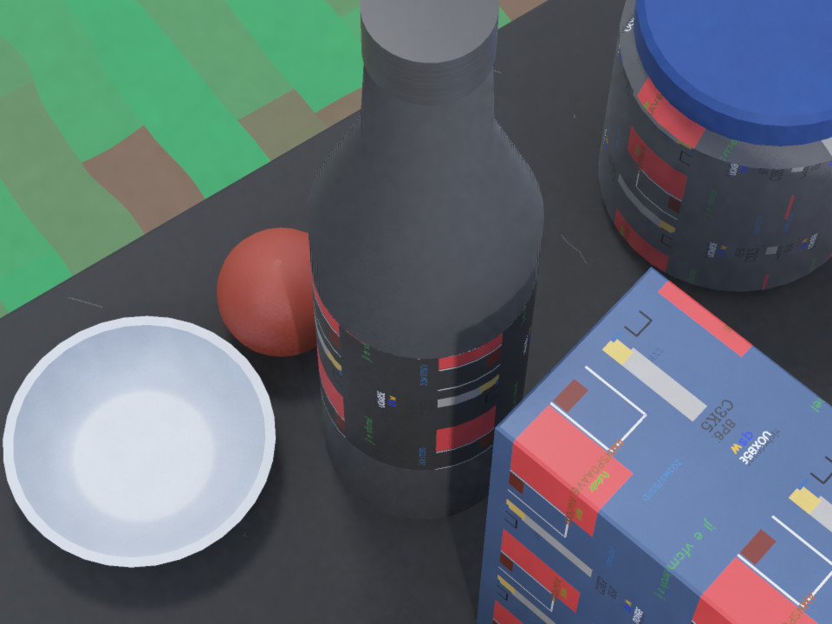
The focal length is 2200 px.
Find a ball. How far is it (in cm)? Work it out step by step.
Pixel: (269, 293)
Edge pixels: (260, 232), (269, 355)
Span in the image = sqrt((269 - 260)^2 + (355 - 232)^2) = 123 px
Actual span ≈ 3.8 cm
Depth = focal length * actual span / span in the image = 2200 * 3.8 / 123 = 68.0 cm
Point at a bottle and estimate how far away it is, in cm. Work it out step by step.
Pixel: (423, 263)
Edge pixels: (310, 260), (539, 260)
Span in the image = 539 - 310 = 229 px
Actual span ≈ 5.8 cm
Depth = focal length * actual span / span in the image = 2200 * 5.8 / 229 = 55.7 cm
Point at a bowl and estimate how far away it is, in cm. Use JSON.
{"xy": [139, 441], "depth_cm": 67.3}
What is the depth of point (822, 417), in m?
0.522
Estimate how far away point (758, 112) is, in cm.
61.1
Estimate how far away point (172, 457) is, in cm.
67.1
